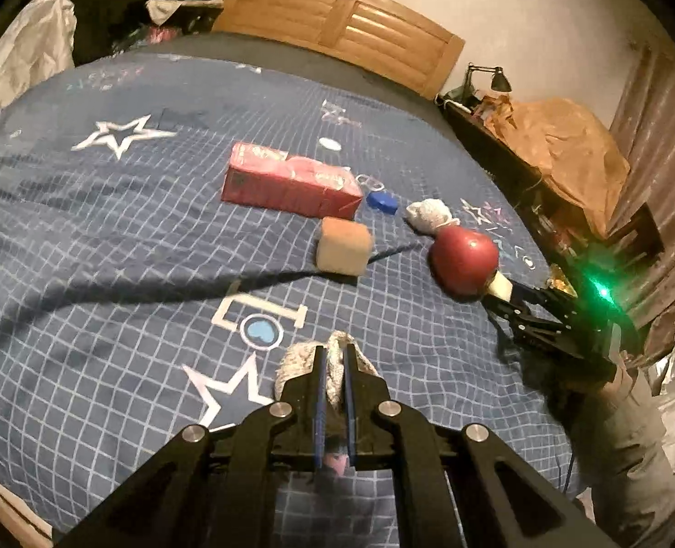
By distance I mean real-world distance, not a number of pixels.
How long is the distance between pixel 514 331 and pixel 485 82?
189.6cm

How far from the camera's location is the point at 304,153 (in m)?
0.369

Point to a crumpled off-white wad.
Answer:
(297,365)

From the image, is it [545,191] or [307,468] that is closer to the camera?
[307,468]

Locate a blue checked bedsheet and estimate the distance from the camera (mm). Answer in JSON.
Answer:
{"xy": [104, 269], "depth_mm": 124}

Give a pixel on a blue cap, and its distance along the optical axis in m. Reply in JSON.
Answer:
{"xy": [382, 201], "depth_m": 0.331}

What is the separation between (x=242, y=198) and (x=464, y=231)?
22.5 centimetres

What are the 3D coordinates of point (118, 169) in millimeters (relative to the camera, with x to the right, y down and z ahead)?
(-215, -106, 198)

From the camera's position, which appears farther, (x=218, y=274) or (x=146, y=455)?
(x=218, y=274)

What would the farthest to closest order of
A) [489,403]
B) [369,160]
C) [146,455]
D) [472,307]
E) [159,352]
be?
[369,160]
[472,307]
[489,403]
[159,352]
[146,455]

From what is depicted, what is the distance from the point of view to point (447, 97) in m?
1.447

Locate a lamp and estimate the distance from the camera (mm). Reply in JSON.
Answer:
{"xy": [497, 80], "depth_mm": 1097}

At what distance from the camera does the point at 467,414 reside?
0.185 meters

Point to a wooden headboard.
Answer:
[346, 27]

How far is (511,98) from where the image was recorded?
126.6 cm

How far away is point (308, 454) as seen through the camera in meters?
0.063

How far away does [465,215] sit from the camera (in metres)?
0.435

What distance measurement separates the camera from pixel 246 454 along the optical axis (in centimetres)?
5.9

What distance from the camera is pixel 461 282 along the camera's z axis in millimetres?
271

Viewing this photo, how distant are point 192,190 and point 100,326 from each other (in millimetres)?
150

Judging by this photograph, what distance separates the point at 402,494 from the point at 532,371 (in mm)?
285

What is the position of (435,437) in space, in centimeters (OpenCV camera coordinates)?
(2.7, 4.5, 6.5)
